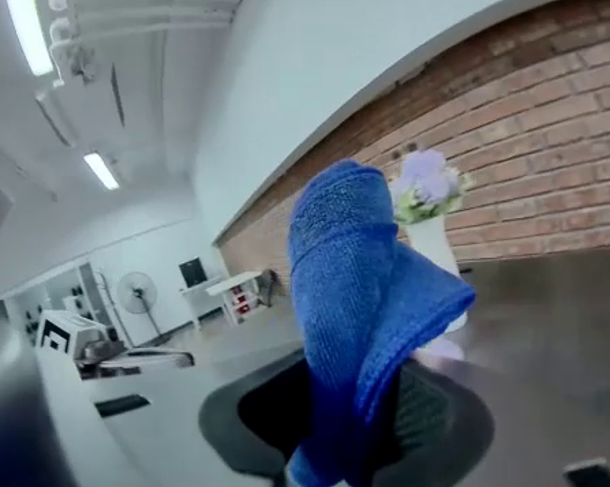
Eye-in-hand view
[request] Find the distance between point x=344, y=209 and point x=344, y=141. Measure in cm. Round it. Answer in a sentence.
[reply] Point x=344, y=209 and point x=344, y=141 sit about 89 cm from each other.
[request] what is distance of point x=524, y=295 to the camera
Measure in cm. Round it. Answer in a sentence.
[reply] The camera sees point x=524, y=295 at a depth of 28 cm.
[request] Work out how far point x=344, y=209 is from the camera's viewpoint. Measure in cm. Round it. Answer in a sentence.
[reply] Measured from the camera, point x=344, y=209 is 10 cm away.
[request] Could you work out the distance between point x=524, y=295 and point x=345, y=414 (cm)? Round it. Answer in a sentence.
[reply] The straight-line distance between point x=524, y=295 and point x=345, y=414 is 50 cm.
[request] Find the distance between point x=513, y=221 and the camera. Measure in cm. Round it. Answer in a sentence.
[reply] Along the camera's viewing axis, point x=513, y=221 is 41 cm out.
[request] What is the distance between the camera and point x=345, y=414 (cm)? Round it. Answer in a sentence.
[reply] From the lens, point x=345, y=414 is about 7 cm away.
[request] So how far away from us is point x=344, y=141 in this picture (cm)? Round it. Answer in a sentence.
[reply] Point x=344, y=141 is at a depth of 85 cm.
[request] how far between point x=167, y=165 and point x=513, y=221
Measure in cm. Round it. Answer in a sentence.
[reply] The Euclidean distance from point x=167, y=165 to point x=513, y=221 measures 478 cm.
